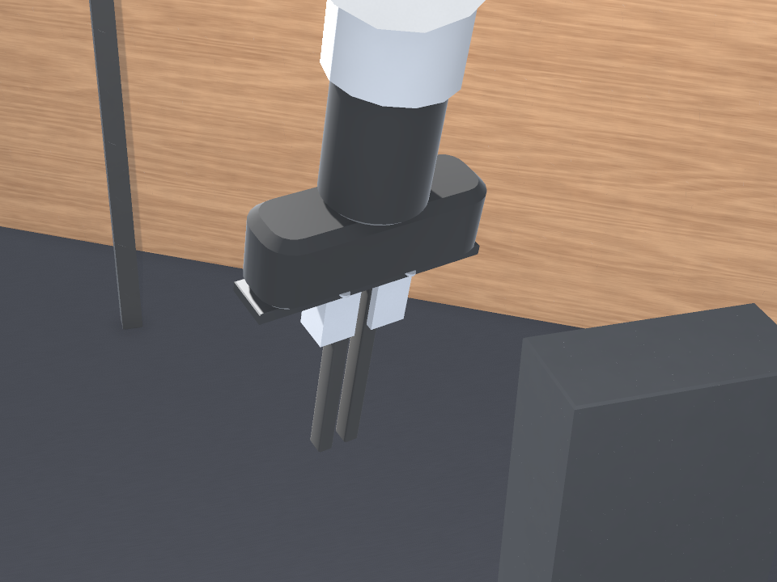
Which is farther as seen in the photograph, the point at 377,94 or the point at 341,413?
the point at 341,413

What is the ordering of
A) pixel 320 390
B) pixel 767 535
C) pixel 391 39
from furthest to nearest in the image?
pixel 767 535 > pixel 320 390 > pixel 391 39

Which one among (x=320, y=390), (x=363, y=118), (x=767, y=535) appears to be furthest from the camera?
(x=767, y=535)

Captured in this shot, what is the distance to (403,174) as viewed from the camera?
1.578 ft

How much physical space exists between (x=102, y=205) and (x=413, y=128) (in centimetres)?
302.9

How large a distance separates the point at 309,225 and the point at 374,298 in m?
0.068

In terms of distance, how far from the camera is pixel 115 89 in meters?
2.753

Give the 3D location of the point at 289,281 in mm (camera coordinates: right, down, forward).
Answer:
(-40, -4, 495)

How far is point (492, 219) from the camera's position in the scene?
306.7cm

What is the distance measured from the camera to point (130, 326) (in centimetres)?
307.7

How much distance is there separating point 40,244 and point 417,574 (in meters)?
1.629

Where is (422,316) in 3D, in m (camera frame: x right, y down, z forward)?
(0.087, 0.066, 3.176)

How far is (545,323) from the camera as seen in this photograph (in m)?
3.164

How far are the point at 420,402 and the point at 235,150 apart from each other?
845 millimetres

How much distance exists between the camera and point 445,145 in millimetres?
3001

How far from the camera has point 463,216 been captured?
1.733ft

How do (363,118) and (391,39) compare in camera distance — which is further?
(363,118)

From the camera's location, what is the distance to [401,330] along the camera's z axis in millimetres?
3117

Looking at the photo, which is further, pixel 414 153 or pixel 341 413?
pixel 341 413

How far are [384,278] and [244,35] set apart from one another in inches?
101.63

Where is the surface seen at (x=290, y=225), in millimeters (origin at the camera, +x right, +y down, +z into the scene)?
(-39, -26, 492)

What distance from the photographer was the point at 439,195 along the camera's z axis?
52.1 centimetres

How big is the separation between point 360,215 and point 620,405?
55.00 inches
